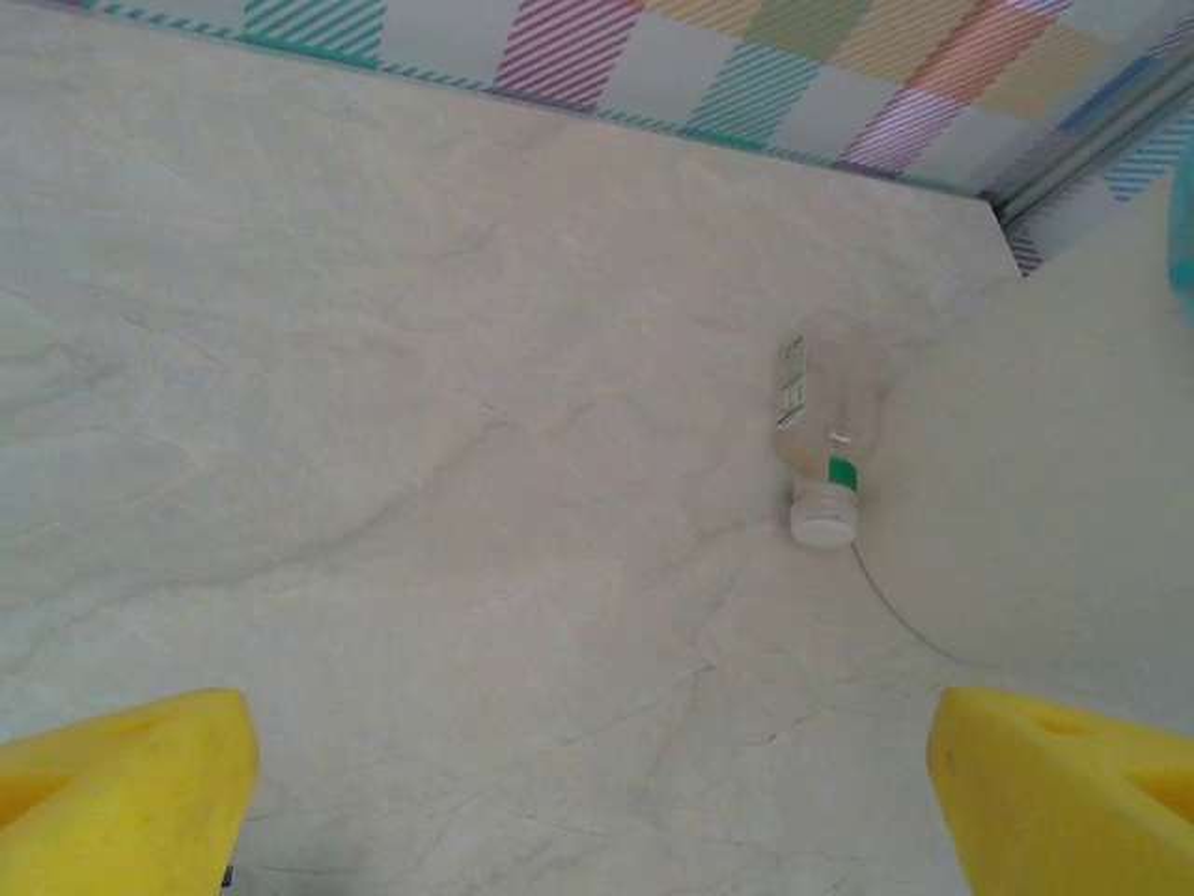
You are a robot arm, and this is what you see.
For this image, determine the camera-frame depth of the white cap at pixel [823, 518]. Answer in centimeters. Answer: approx. 45.4 cm
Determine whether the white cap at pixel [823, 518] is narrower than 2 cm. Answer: no
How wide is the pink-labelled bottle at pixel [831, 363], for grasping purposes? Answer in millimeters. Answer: approx. 67 mm
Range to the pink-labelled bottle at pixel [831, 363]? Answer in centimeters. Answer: approx. 50.5 cm
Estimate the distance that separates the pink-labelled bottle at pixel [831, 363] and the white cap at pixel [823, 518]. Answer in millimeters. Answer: approx. 116 mm
